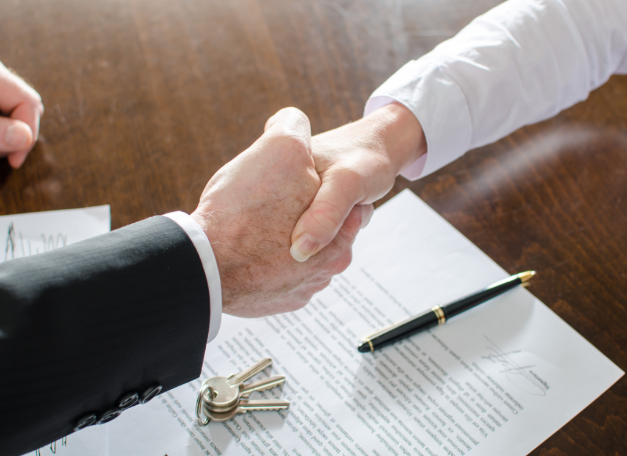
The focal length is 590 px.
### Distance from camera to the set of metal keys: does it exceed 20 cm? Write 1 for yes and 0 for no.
1

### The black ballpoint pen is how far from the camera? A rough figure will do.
Around 42 cm.

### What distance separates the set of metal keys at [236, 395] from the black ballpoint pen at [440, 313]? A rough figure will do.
It's about 15 cm.

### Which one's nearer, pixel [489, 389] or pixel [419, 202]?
Pixel [489, 389].

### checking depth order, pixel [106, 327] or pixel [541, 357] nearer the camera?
Pretty sure it's pixel [106, 327].

